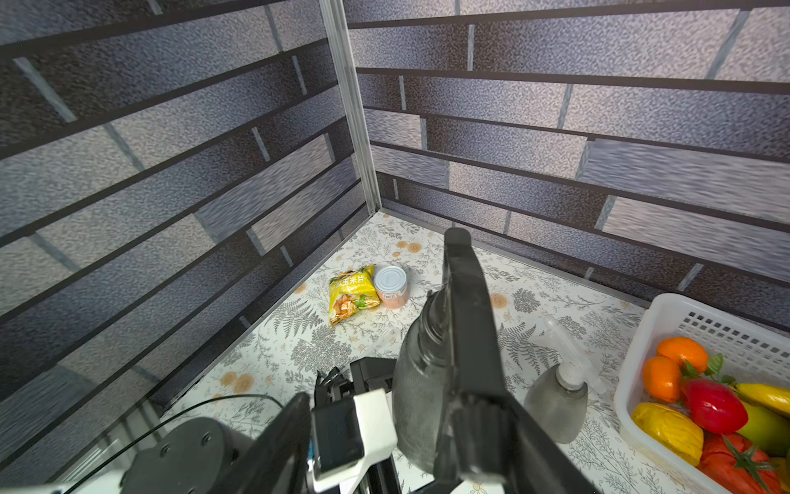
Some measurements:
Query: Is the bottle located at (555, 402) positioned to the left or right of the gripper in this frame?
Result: right
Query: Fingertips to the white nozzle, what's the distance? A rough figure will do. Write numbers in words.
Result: thirty-four centimetres
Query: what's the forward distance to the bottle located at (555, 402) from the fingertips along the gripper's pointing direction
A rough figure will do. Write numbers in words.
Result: nineteen centimetres
